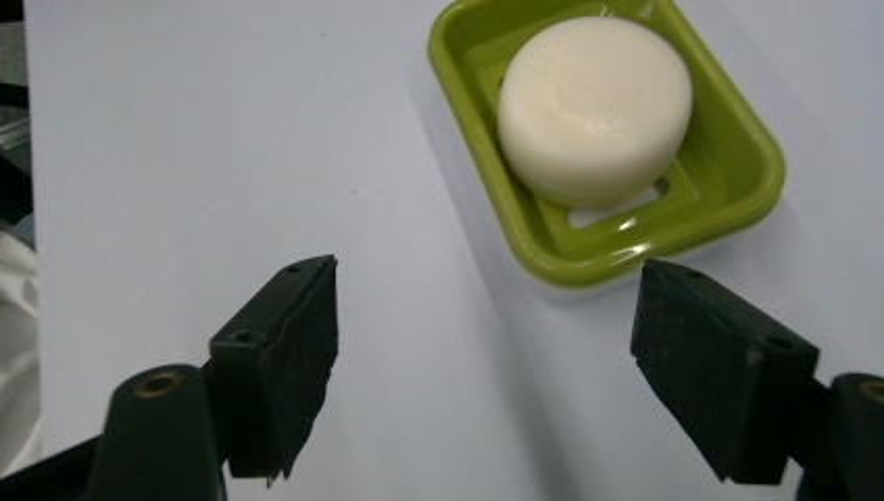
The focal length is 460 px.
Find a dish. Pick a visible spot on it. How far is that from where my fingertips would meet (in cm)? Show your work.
Where the fingertips would meet: at (477, 276), depth ~ 11.2 cm
Dish: at (766, 165), depth ~ 14.6 cm
Forward = object depth - fingertip depth = 14.6 - 11.2 = 3.4 cm
Right of the fingertips ~ 9.7 cm
Down from the fingertips ~ -3.4 cm
Straight-line distance = sqrt(forward**2 + right**2 + down**2) = sqrt(3.4**2 + 9.7**2 + (-3.4)**2) = 10.8 cm
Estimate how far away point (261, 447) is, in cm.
6.7
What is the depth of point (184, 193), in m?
0.220
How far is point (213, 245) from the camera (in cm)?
20.8
